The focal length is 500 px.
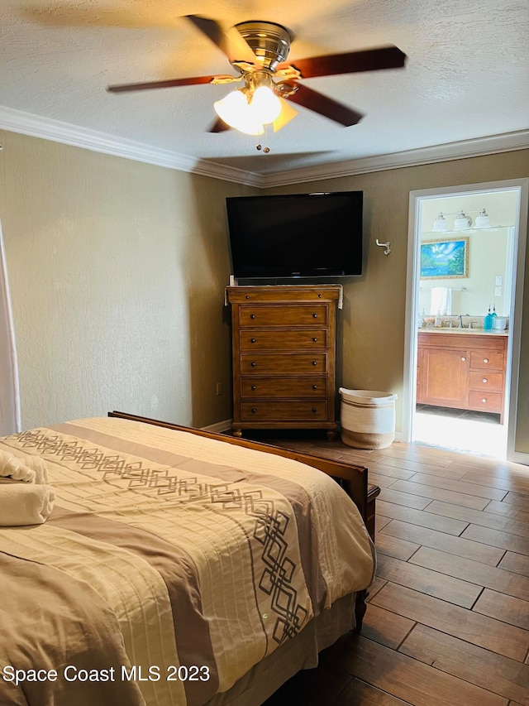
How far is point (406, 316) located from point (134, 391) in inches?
93.5

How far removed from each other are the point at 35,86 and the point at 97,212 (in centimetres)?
102

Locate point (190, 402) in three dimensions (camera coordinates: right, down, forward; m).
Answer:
(-0.65, 0.44, 4.46)

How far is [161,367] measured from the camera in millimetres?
4160

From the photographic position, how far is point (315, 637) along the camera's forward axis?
66.4 inches

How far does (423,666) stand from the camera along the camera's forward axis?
1.80 metres

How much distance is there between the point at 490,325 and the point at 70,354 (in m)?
4.36

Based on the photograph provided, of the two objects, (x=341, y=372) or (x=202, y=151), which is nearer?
(x=202, y=151)

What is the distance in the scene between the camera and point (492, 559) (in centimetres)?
251

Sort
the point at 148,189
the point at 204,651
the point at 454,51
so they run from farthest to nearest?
1. the point at 148,189
2. the point at 454,51
3. the point at 204,651

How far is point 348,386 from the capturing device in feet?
15.8

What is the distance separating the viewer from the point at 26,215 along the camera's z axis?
3.21 m

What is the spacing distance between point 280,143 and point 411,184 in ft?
3.97

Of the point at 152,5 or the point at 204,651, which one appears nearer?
the point at 204,651

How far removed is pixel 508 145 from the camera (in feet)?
12.2

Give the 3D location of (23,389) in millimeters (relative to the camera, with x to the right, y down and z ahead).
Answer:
(-1551, 234, 3244)

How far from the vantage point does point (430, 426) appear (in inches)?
203

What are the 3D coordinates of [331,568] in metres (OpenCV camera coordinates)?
(0.22, 0.71, 1.65)

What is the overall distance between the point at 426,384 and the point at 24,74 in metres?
4.73

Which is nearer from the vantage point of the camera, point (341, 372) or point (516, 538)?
point (516, 538)

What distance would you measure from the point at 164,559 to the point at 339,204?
12.1 ft

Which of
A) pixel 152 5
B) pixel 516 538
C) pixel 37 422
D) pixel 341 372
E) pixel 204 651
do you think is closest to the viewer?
pixel 204 651

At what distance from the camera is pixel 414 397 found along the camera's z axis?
4445 mm
